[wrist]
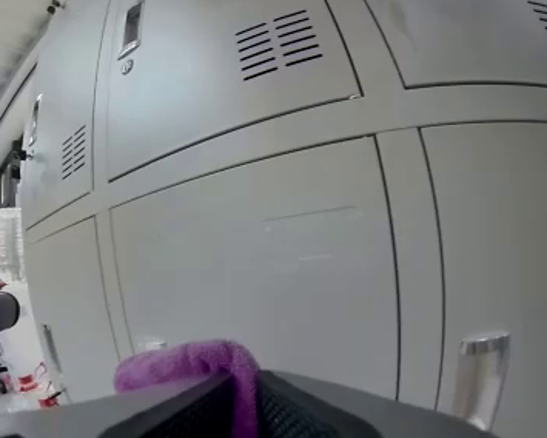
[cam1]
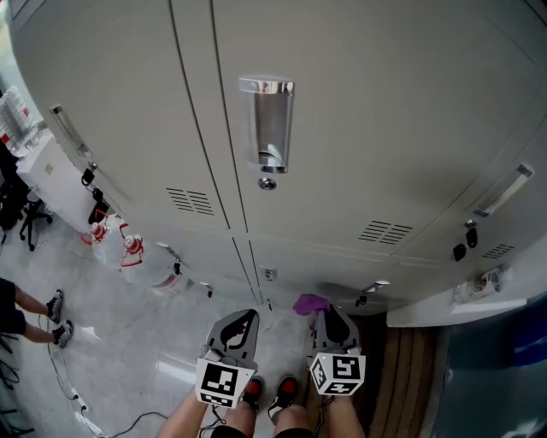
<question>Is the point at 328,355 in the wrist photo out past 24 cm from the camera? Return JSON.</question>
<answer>{"result": false}</answer>
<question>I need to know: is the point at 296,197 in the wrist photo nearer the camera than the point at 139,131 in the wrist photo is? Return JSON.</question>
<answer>{"result": true}</answer>
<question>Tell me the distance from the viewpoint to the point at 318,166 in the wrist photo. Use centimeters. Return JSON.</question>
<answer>{"result_cm": 16.3}</answer>
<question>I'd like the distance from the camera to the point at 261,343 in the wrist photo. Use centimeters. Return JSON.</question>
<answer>{"result_cm": 16.5}</answer>
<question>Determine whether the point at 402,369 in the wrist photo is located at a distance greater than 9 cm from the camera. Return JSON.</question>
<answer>{"result": true}</answer>
